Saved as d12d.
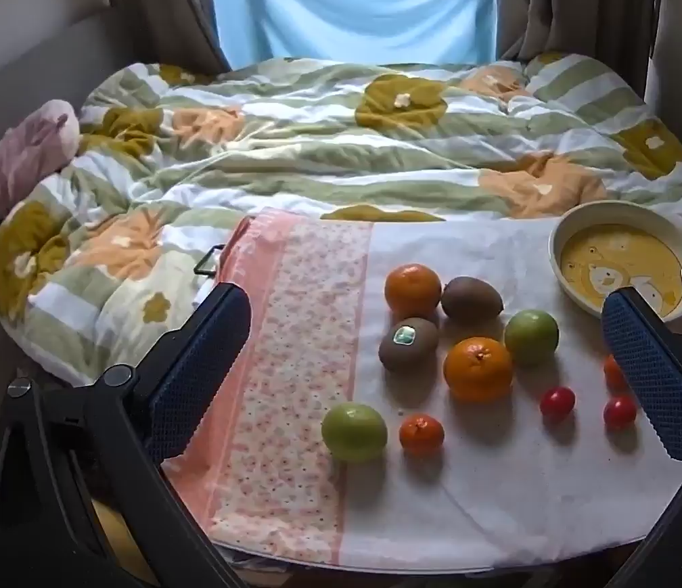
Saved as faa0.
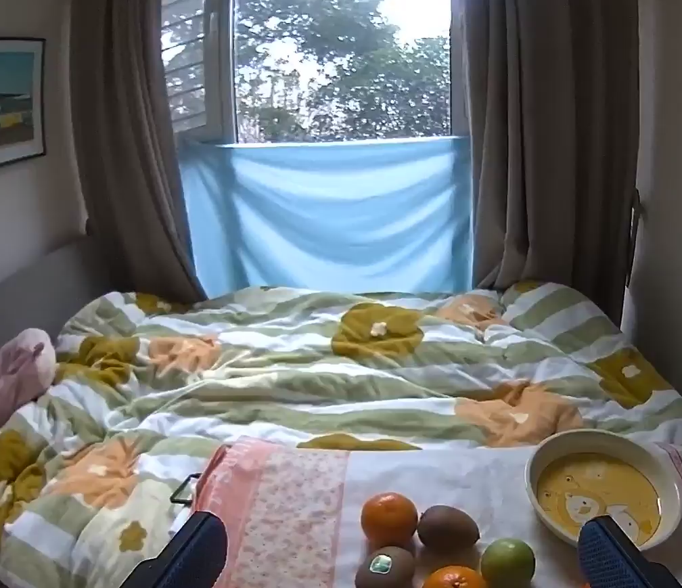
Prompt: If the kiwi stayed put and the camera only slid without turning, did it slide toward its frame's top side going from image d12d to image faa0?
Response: Yes.

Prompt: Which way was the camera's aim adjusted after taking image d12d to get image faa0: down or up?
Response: Up.

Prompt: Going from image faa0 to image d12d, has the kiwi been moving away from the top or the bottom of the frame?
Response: The bottom.

